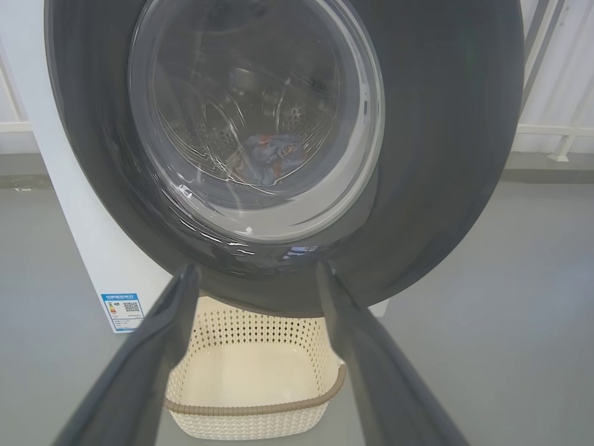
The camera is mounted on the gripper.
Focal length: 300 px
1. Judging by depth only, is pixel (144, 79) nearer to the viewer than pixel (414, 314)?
yep
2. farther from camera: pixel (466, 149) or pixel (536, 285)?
pixel (536, 285)
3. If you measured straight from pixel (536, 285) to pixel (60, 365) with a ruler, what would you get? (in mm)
1111
